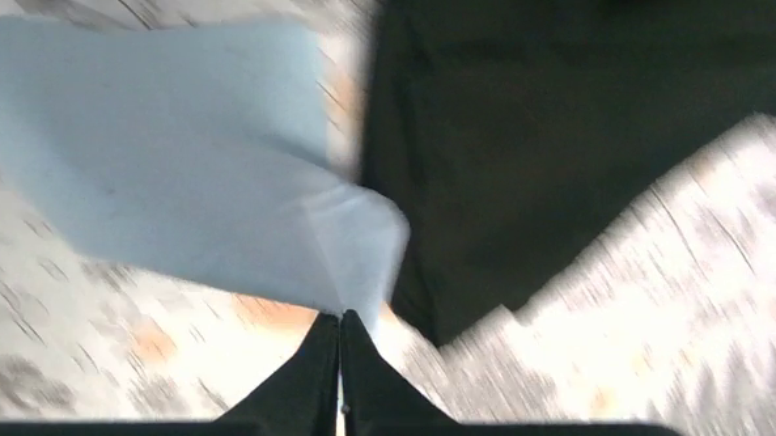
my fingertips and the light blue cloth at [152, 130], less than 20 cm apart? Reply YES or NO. YES
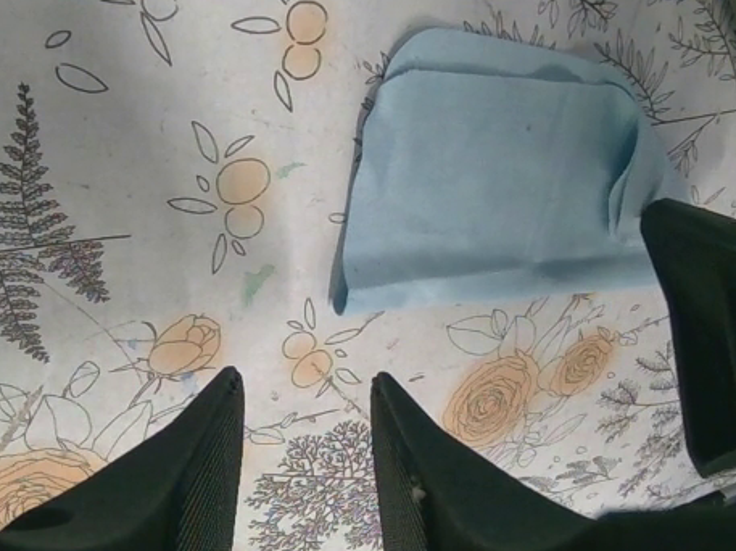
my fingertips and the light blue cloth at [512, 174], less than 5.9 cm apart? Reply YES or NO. NO
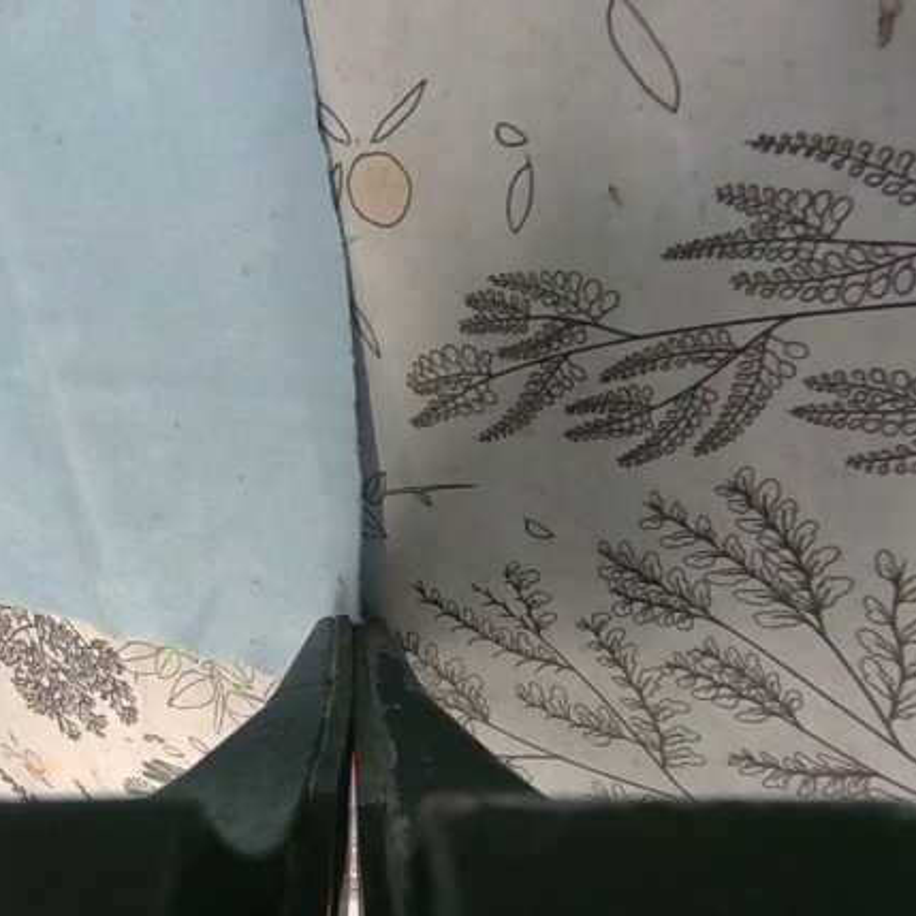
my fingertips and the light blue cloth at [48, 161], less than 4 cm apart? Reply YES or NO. NO
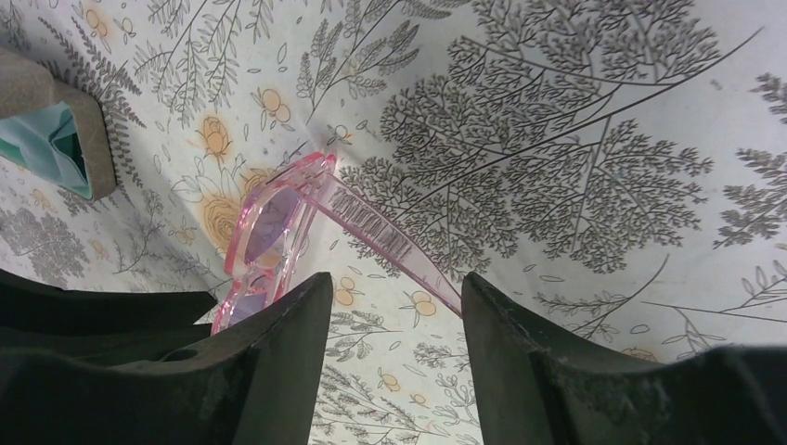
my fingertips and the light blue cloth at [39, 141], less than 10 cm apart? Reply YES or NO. NO
